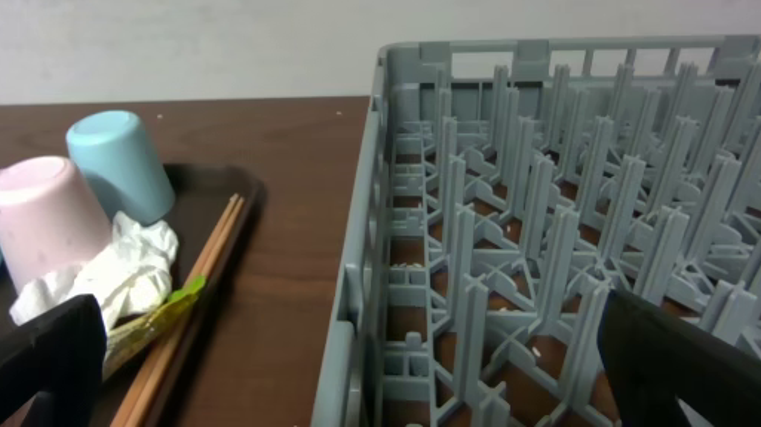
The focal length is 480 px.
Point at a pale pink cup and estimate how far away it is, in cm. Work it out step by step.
Position in the image: (48, 217)
Edges: (22, 162), (67, 266)
Size in pixels = sqrt((67 - 22)^2 + (266 - 162)^2) = 113 px
Physical size: about 7.9 cm
Depth = focal length * physical size / size in pixels = 480 * 7.9 / 113 = 33.6 cm
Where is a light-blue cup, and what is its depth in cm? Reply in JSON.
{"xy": [113, 153], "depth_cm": 36.9}
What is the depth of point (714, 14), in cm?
53.7
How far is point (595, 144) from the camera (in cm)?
34.9
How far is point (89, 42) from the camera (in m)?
0.609
